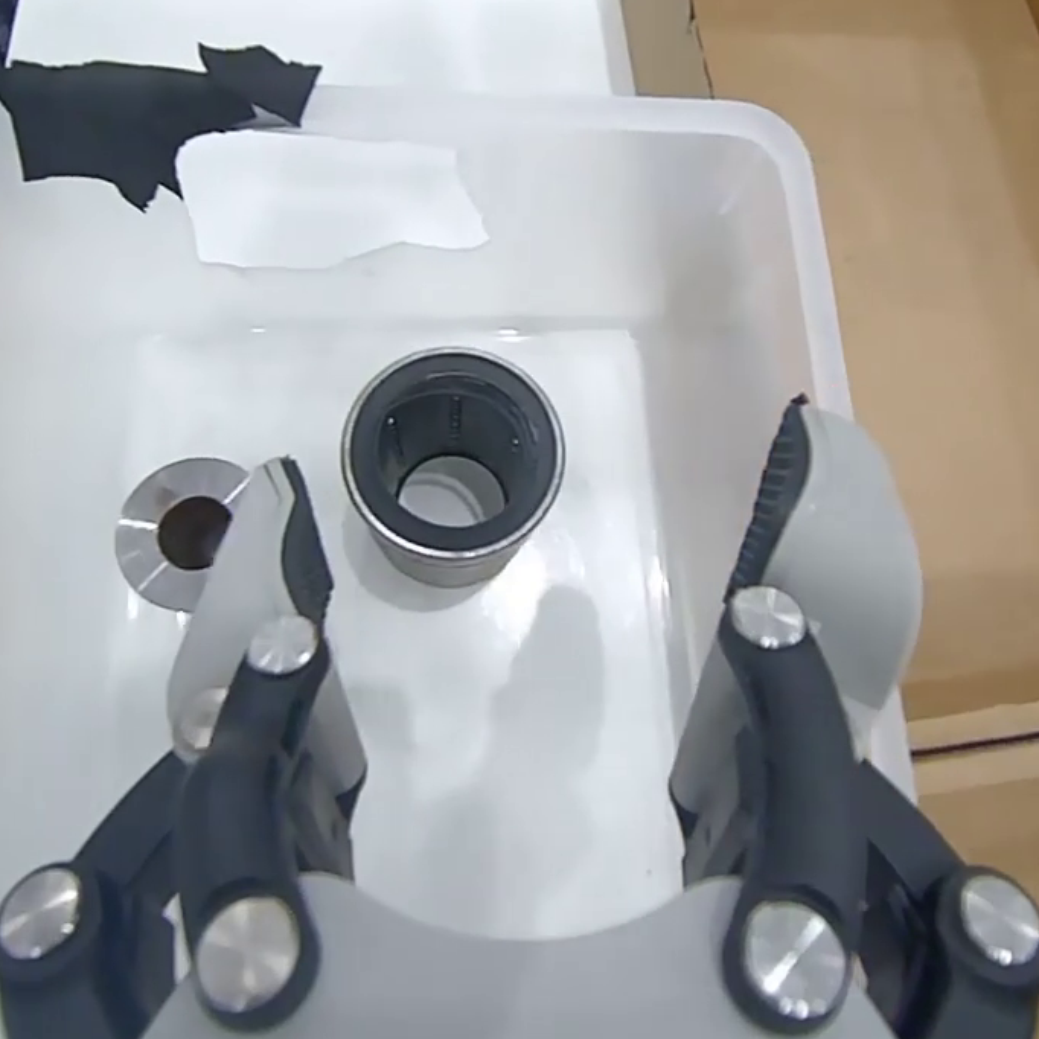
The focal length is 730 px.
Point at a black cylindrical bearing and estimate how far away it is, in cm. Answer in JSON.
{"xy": [460, 425], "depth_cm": 19.4}
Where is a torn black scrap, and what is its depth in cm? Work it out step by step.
Pixel: (101, 118)
Edges: (18, 141), (301, 115)
Span in the image = √((301 − 18)² + (141 − 115)²) = 284 px
True span ≈ 6.3 cm
Depth = focal length × true span ÷ span in the image = 730 × 6.3 ÷ 284 = 16.2 cm
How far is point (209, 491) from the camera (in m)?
0.178
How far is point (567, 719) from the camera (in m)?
0.224
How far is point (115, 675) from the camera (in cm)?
21.1
